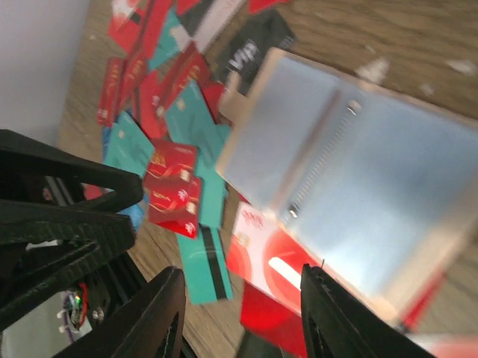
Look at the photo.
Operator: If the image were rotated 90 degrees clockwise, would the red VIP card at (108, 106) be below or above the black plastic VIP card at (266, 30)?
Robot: above
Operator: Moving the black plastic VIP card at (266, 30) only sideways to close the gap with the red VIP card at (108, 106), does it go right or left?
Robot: left
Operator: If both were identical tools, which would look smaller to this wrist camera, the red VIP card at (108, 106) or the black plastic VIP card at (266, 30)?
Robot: the red VIP card
